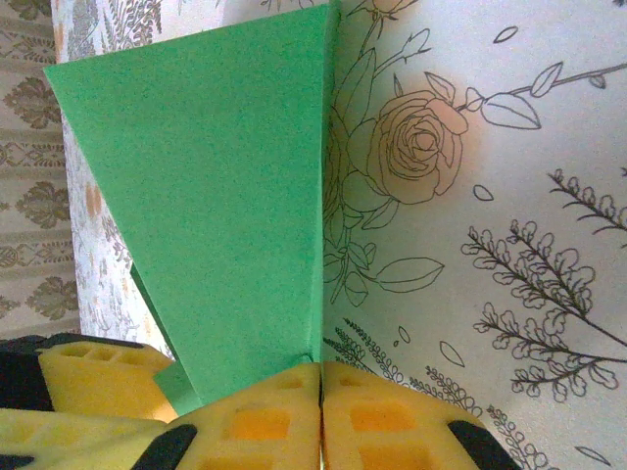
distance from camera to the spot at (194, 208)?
Depth: 11.1 cm.
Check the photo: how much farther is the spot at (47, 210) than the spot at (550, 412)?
Around 47.3 cm deeper.
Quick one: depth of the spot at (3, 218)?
Close to 51.6 cm.
